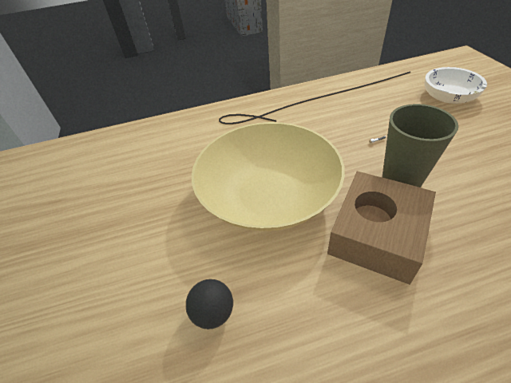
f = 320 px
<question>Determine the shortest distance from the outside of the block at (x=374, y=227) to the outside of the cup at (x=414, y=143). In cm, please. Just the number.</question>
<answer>1.9</answer>
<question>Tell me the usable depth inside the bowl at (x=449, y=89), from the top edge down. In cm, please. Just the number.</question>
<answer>2.1</answer>
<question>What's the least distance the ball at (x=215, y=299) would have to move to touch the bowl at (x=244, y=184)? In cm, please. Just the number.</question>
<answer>5.5</answer>
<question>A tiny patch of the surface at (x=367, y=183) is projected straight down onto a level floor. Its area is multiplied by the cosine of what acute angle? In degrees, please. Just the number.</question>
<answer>0</answer>
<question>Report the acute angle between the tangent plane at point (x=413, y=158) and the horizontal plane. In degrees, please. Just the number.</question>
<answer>83</answer>
